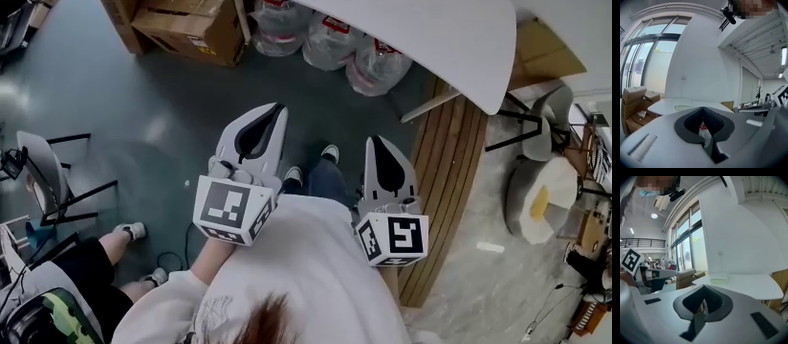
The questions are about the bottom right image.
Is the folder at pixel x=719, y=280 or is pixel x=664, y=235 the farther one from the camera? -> The more distant is pixel x=664, y=235.
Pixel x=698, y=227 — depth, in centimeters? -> Depth: 190.2cm.
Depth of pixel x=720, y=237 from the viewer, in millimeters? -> The depth is 1066mm.
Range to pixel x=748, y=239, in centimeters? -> Maybe 70.9cm.
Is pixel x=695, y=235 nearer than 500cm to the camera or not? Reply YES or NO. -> YES.
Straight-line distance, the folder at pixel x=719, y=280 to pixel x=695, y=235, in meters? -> They're about 2.077m apart.
